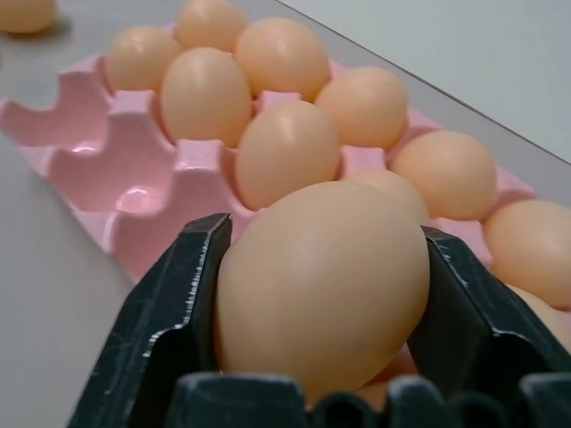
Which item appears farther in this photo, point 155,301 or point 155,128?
point 155,128

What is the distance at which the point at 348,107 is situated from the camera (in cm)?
15.9

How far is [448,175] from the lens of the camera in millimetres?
142

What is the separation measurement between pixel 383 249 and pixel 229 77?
0.113 m

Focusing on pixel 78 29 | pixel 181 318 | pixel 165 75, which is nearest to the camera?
pixel 181 318

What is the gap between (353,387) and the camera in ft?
0.242

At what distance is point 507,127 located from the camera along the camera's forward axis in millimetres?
224

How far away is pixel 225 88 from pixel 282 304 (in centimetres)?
11.2

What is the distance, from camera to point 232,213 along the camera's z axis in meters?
0.141

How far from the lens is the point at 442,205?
14.1cm

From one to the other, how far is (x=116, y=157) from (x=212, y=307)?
110 mm

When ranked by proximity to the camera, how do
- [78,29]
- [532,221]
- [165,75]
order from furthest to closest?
[78,29] > [165,75] > [532,221]

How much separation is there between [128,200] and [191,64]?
0.061 meters

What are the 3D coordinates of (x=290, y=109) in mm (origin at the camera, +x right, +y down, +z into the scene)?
(2, -39, 142)

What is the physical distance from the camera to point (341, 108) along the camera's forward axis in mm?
159

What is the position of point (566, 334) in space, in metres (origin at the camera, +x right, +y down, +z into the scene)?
(0.081, 0.035, 0.111)

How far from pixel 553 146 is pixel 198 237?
222 mm

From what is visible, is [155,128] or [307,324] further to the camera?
[155,128]

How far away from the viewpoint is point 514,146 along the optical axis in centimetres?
21.6

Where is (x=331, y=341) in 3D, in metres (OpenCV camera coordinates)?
(0.008, 0.022, 0.068)

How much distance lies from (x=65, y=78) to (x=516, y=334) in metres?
0.196

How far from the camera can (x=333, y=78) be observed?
181 mm
